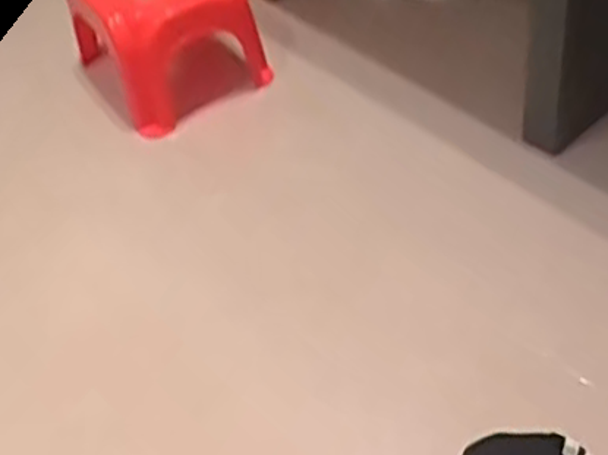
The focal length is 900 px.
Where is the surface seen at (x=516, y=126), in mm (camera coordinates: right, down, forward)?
(482, -230, 2016)

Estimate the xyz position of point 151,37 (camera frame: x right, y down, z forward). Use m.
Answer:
(-0.301, -0.377, 1.780)

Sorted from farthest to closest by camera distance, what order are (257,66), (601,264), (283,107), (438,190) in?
(257,66)
(283,107)
(438,190)
(601,264)

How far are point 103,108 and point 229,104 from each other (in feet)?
0.959

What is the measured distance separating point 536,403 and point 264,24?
3.485ft

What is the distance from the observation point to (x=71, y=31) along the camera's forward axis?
2.002 m

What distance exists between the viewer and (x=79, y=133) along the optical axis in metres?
1.883

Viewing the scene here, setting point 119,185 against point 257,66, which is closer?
point 119,185

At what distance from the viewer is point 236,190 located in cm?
177.7

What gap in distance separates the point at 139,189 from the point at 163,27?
0.329m

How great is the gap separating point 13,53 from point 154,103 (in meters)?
0.396

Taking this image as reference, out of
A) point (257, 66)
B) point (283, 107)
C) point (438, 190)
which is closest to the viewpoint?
point (438, 190)

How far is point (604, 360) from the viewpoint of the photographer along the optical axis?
1.497 metres

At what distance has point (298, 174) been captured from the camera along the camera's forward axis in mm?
1734

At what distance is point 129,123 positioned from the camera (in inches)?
74.47

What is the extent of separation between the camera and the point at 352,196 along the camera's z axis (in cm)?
167.7

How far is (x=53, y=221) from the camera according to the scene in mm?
1707

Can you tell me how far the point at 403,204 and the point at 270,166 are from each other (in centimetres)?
30.2

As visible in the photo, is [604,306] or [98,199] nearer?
[604,306]

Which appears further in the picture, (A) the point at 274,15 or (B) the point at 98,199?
(A) the point at 274,15

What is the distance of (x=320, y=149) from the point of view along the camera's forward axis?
175.6 cm

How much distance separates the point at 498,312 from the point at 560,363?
0.447ft

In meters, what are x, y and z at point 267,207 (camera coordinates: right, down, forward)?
(-0.071, -0.040, 1.750)
